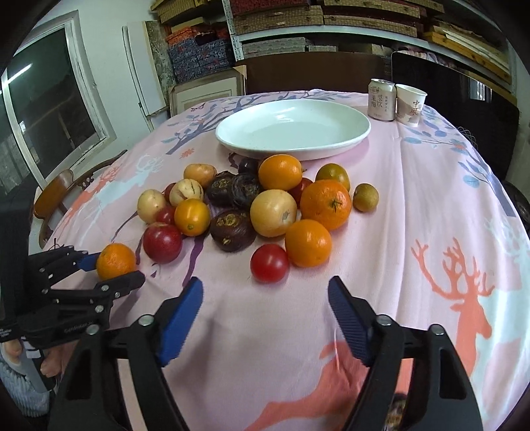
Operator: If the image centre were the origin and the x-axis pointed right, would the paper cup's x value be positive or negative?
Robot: Positive.
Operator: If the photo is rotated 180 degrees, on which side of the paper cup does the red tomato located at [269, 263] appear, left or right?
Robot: Right.
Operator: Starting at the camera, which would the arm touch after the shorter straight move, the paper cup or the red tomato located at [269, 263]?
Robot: The red tomato.
